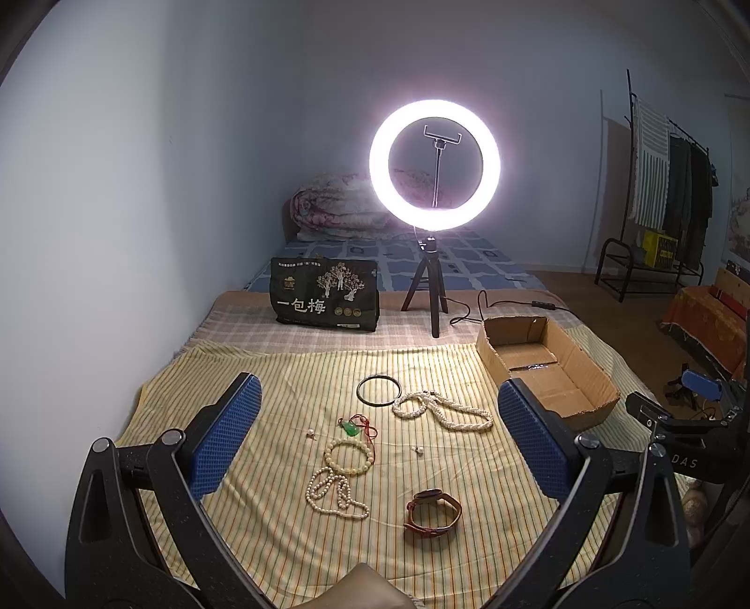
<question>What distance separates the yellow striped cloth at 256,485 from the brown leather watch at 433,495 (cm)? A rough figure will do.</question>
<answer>21 cm.</answer>
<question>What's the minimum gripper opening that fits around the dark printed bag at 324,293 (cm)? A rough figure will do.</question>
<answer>14 cm.</answer>
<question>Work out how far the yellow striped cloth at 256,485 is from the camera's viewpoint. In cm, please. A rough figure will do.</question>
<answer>28 cm.</answer>
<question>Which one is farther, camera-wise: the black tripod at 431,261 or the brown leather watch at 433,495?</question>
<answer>The black tripod.</answer>
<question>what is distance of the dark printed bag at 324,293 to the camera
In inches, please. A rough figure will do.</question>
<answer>23 in.</answer>
